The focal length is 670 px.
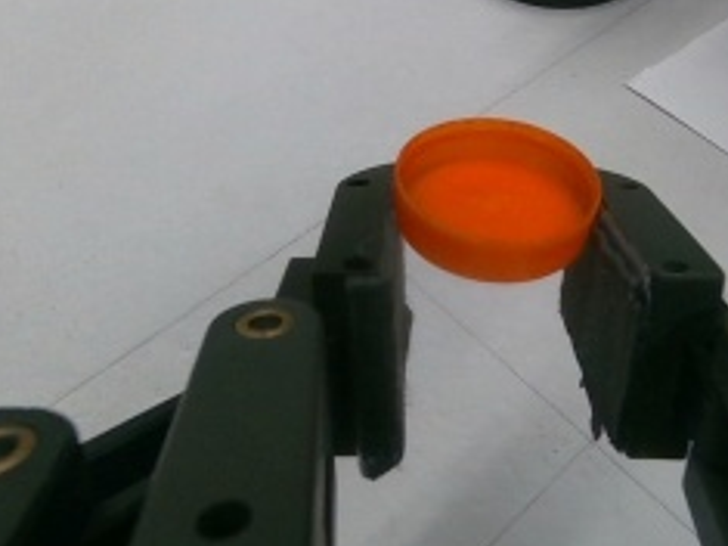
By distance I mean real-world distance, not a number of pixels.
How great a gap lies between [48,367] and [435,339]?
9.4cm

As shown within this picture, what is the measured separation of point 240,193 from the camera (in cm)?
19.9

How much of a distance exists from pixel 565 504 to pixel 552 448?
0.042 feet

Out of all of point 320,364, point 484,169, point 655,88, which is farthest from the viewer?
point 655,88

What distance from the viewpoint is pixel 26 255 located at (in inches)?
7.57

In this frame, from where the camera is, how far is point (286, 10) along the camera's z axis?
0.815ft

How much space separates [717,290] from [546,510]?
0.256 feet

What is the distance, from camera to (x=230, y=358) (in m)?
0.075

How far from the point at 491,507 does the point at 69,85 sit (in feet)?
0.619

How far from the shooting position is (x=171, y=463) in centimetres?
6.1

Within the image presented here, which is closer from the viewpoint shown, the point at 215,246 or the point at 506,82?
the point at 215,246

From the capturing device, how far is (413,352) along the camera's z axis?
165 mm

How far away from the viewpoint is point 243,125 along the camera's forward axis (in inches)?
8.49

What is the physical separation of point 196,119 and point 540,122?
0.353 feet

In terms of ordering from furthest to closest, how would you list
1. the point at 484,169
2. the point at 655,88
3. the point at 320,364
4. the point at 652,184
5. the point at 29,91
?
the point at 29,91, the point at 655,88, the point at 652,184, the point at 484,169, the point at 320,364

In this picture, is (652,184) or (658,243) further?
(652,184)

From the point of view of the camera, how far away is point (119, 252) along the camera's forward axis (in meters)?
0.190

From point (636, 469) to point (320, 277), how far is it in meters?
0.098

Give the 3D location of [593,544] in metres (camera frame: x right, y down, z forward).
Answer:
(0.048, 0.057, 0.135)

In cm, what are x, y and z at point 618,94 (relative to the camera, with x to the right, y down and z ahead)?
(8.2, -5.8, 21.1)

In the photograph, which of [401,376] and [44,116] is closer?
[401,376]

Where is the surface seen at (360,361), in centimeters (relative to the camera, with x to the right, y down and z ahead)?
(0.0, 1.1, 8.6)

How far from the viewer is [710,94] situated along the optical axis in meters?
0.208
